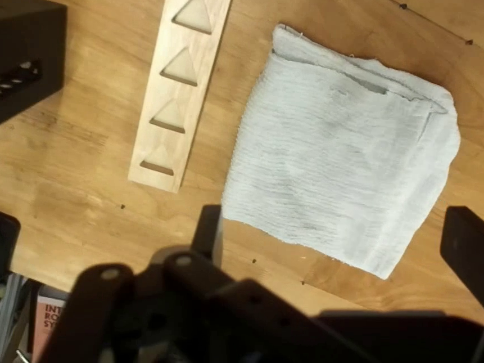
Measured across, the off-white cloth towel comes to 217 mm.
The off-white cloth towel sits 406 mm from the camera.
